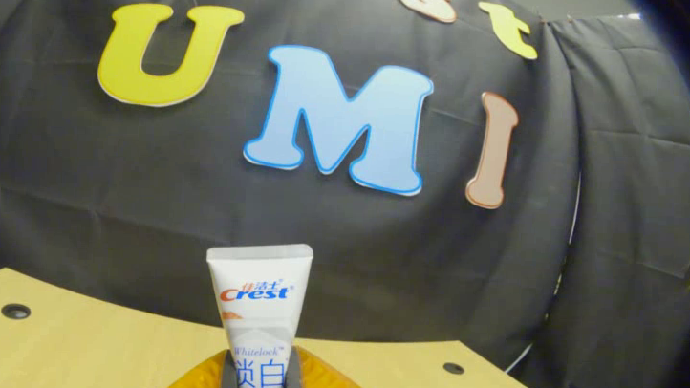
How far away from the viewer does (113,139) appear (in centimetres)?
44.6

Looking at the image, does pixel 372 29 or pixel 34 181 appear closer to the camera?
pixel 34 181

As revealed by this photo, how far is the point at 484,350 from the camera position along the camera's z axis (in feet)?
2.489

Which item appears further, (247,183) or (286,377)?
(247,183)

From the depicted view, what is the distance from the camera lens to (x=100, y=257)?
0.443 meters

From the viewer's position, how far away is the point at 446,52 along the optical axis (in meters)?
0.709

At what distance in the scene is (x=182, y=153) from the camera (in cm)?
50.0

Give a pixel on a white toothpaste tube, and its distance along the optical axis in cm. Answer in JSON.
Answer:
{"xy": [261, 314], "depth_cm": 9.0}

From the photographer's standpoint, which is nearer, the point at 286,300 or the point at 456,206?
the point at 286,300

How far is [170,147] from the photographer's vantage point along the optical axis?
492 mm

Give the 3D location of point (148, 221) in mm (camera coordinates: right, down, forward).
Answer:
(-362, 53, 481)

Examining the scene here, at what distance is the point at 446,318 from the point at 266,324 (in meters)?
0.758

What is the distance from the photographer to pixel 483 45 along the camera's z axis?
74.7cm

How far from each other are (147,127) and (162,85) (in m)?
0.100

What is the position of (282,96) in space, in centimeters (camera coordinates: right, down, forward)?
(-11.1, -21.7, 55.7)

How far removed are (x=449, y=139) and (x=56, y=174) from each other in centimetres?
86.4

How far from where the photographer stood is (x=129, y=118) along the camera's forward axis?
18.02 inches

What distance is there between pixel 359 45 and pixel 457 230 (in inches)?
20.62
